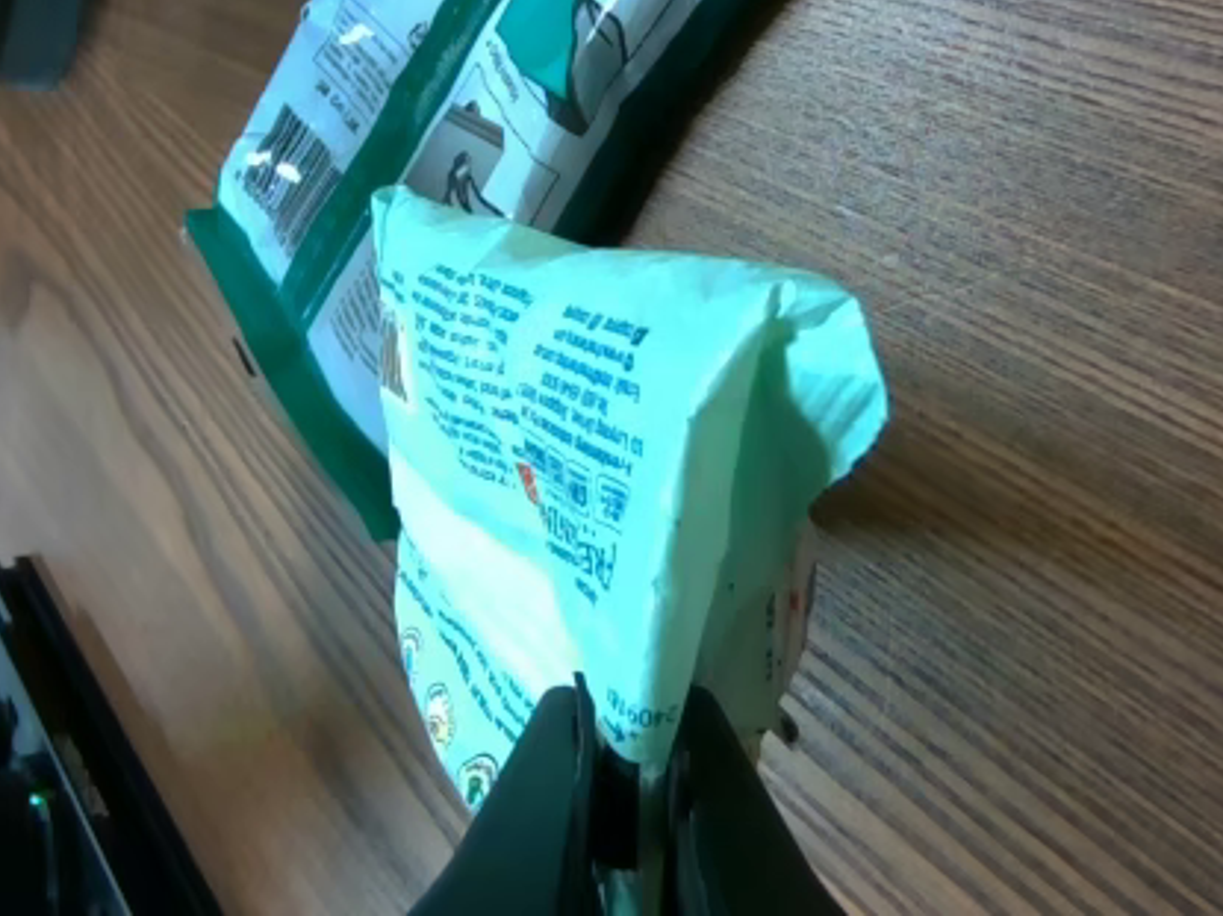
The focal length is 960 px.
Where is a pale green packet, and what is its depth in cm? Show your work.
Position in the image: (632, 396)
Endpoints: (625, 251), (657, 763)
Span in the image = √((657 - 625)² + (763 - 251)²) = 513 px
Actual span ≈ 4.9 cm
Distance = focal length × actual span / span in the image = 960 × 4.9 / 513 = 9.2 cm
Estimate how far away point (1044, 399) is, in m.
0.15
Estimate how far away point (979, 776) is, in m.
0.16
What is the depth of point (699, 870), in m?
0.06
